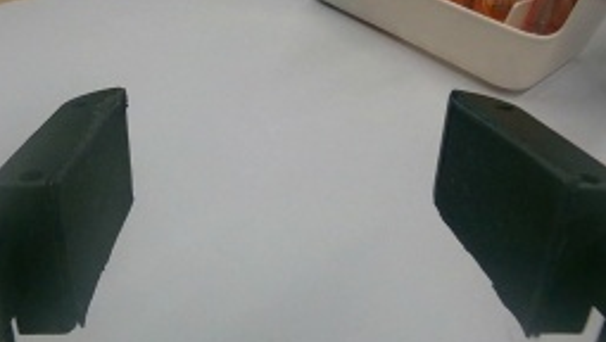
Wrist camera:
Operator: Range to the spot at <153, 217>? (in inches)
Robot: The spot at <153, 217> sits about 10.2 inches away.
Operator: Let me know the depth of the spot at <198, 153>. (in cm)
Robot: Roughly 30.2 centimeters.
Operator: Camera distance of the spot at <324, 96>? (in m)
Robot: Roughly 0.366 meters.
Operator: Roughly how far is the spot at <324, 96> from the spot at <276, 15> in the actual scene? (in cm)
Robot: ~12.8 centimeters
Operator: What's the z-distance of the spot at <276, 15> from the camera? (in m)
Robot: Its depth is about 0.453 meters.
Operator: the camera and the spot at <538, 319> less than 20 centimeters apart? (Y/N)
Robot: Y
